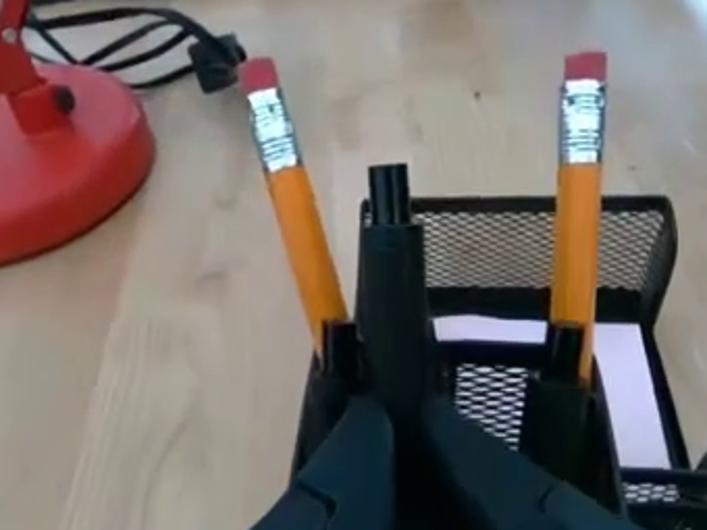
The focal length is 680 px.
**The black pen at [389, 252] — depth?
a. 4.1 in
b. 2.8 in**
a

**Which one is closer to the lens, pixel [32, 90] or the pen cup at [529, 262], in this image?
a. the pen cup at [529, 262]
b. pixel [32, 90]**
a

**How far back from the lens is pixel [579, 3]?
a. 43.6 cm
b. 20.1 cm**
a

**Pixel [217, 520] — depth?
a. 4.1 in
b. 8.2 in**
b

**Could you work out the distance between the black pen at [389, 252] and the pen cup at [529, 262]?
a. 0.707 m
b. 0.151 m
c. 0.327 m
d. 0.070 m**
b

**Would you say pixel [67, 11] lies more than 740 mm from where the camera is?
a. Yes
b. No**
b

